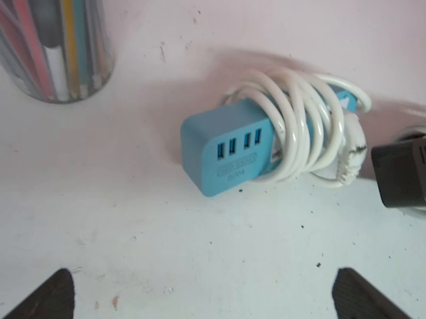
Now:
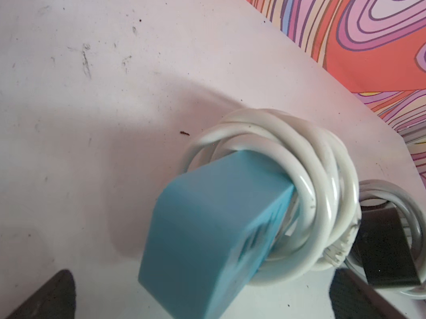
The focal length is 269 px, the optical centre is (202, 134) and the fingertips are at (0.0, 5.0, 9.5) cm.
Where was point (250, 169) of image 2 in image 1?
[241, 109]
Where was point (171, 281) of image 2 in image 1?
[190, 168]
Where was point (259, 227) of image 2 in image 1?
[232, 140]
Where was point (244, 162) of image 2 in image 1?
[239, 104]
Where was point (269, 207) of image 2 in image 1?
[240, 129]
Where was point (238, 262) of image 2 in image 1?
[219, 158]
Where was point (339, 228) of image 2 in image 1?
[329, 152]
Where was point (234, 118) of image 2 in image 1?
[242, 77]
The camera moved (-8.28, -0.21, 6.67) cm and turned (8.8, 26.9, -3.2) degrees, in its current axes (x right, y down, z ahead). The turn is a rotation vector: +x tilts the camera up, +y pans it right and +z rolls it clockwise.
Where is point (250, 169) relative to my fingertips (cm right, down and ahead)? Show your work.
Same point in image 1: (241, 109)
Lens distortion: small
With the camera's turn undone = (241, 109) rotated by (-8.8, -26.9, 3.2) degrees = (111, 150)
Parallax in x = 111 - 250 = -139 px
Pixels from centre = 111 - 202 = -91 px
Depth = (focal length * move right - pixels from centre * move ahead) / parallax = (269 * (-8.28) - (-91) * 6.67) / (-139) = (-2227.32 - (-606.97)) / (-139) = -1620.35 / (-139) = 11.7 cm
Right of the camera ≈ 2.0 cm
Down from the camera ≈ 1.4 cm
Offset = (right, down, depth) - fingertips = (2.0, 1.4, 11.7) - (0.0, 5.0, 9.5) = (2.0, -3.6, 2.2) cm
Between the fingers? no
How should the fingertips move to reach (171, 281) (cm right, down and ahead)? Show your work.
Same point in image 1: (190, 168)
Lens distortion: small
With the camera's turn undone = (190, 168) rotated by (-8.8, -26.9, 3.2) degrees = (43, 216)
Parallax in x = 43 - 171 = -128 px
Pixels from centre = 43 - 202 = -159 px
Depth = (focal length * move right - pixels from centre * move ahead) / parallax = (269 * (-8.28) - (-159) * 6.67) / (-128) = (-2227.32 - (-1060.53)) / (-128) = -1166.79 / (-128) = 9.1 cm
Right of the camera ≈ -1.1 cm
Down from the camera ≈ 4.7 cm
Offset = (right, down, depth) - fingertips = (-1.1, 4.7, 9.1) - (0.0, 5.0, 9.5) = (-1.1, -0.3, -0.4) cm
Between the fingers? yes
